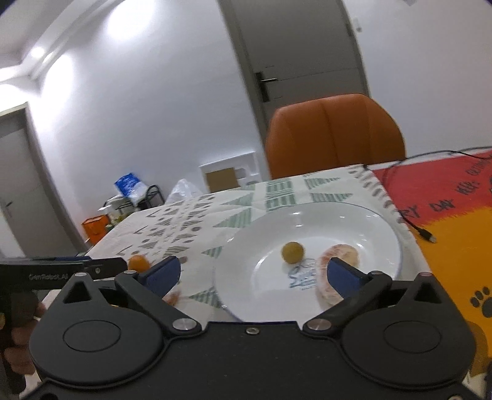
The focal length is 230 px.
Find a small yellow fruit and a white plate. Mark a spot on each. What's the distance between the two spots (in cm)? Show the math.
Small yellow fruit: pixel (292, 252), depth: about 26.9 cm
White plate: pixel (258, 288), depth: about 25.5 cm
Gap in the image plane: about 5.7 cm
Depth gap = 26.9 - 25.5 = 1.4 cm
Distance = sqrt(gap in the image plane^2 + depth gap^2) = sqrt(5.7^2 + 1.4^2) = 5.9 cm
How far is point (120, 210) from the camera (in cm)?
201.8
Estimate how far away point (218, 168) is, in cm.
181.2
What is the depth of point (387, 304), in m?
0.074
